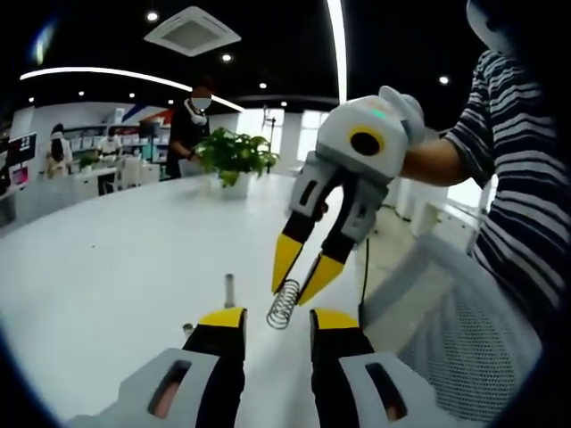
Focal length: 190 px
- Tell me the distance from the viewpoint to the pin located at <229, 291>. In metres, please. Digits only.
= 0.24
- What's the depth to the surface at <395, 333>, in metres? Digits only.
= 0.20
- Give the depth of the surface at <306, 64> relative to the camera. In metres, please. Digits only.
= 2.68
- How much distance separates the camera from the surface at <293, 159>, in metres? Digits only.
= 4.74
